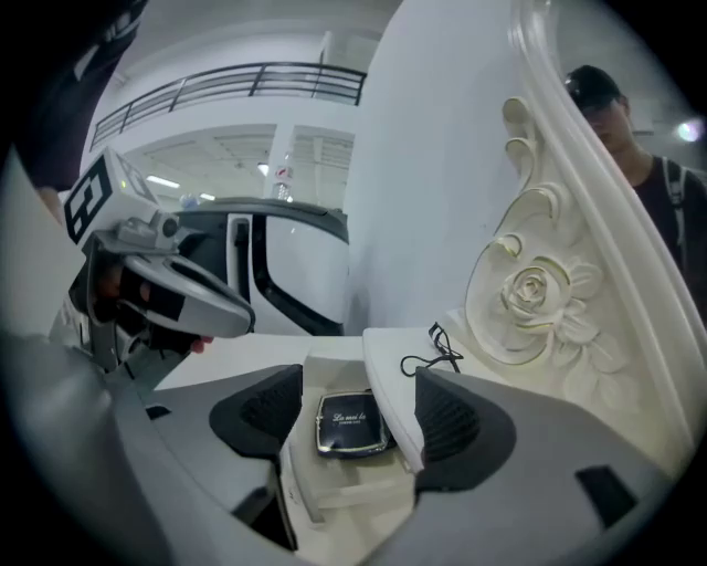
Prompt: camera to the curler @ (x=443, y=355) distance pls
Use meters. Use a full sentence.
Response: The distance from the camera to the curler @ (x=443, y=355) is 0.159 meters.

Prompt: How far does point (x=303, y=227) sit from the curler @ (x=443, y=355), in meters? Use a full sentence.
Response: The curler @ (x=443, y=355) and point (x=303, y=227) are 0.443 meters apart.

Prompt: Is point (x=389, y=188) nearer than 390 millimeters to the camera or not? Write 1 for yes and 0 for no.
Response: 0

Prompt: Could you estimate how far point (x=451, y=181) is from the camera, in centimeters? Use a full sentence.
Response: Relative to the camera, point (x=451, y=181) sits at a depth of 26.4 centimeters.

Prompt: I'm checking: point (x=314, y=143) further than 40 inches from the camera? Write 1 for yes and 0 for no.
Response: 1

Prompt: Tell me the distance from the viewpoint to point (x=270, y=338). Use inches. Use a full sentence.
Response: Point (x=270, y=338) appears at a camera distance of 12.5 inches.

